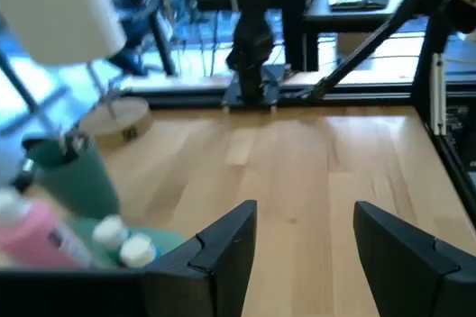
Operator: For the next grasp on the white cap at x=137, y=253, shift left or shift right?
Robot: left
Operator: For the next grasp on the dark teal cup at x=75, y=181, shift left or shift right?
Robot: left
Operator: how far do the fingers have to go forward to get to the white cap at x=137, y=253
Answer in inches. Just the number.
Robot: 5
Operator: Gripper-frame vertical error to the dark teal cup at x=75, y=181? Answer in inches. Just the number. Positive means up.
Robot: -4
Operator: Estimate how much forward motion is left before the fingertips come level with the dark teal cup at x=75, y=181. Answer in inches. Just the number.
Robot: 9
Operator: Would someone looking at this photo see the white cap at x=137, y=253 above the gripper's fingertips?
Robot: no
